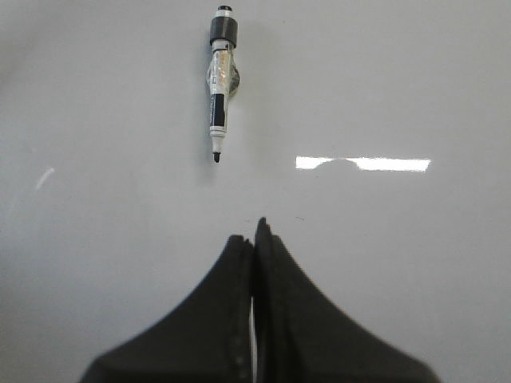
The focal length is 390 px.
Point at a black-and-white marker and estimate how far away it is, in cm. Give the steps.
Location: (220, 80)
Edge pixels: (207, 84), (239, 84)
Apparent size = 239 - 207 = 32 px
True size ≈ 3.0 cm
Distance from the camera = focal length · true size / apparent size = 390 · 3.0 / 32 = 36.6 cm
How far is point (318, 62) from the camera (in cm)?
35.6
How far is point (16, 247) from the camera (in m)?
0.360
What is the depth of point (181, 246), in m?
0.353
